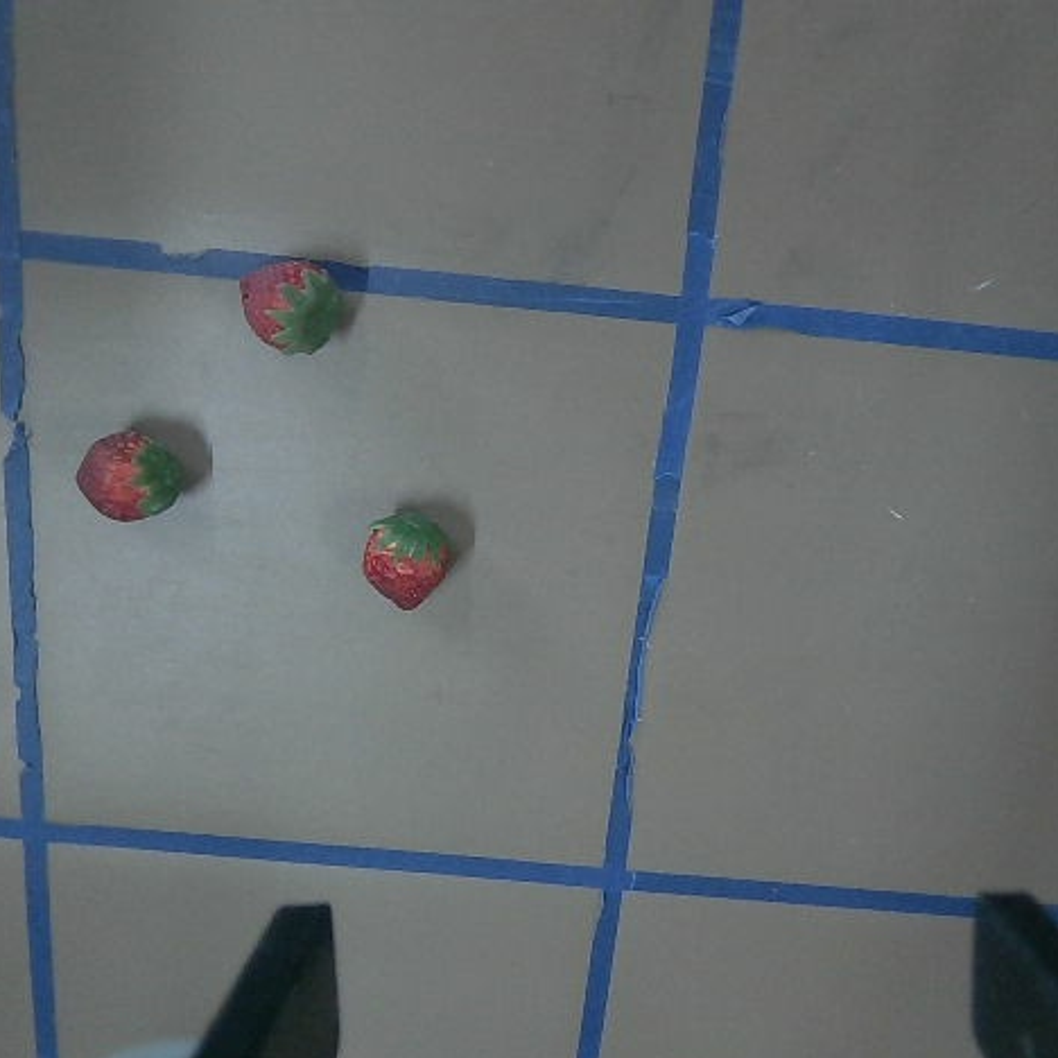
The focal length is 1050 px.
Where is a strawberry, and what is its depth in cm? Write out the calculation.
Position in the image: (290, 299)
Endpoints: (243, 306), (342, 306)
Apparent size = 342 - 243 = 99 px
True size ≈ 3.3 cm
Distance from the camera = focal length * true size / apparent size = 1050 * 3.3 / 99 = 35.0 cm
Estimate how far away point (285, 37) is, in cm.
34.9
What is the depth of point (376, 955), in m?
0.452
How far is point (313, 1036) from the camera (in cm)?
13.3
